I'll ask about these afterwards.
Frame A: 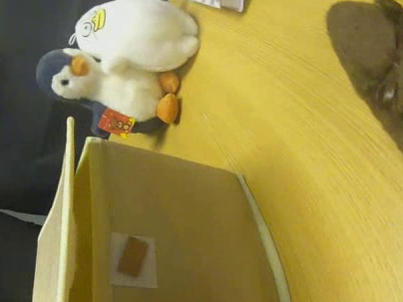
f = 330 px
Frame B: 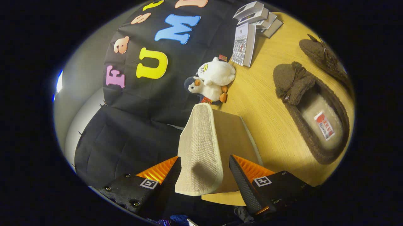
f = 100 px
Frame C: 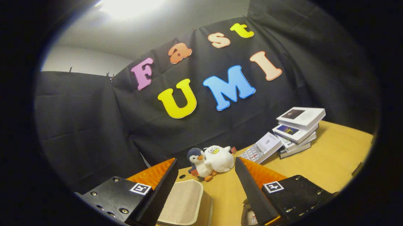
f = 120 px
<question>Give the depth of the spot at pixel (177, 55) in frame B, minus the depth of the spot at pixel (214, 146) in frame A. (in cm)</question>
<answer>20.7 cm.</answer>
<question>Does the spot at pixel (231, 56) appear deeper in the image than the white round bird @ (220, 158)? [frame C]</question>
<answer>Yes.</answer>
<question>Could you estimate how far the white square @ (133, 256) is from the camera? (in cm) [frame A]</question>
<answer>20.4 cm.</answer>
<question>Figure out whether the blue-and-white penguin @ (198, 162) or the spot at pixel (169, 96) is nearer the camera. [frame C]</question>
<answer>The blue-and-white penguin @ (198, 162).</answer>
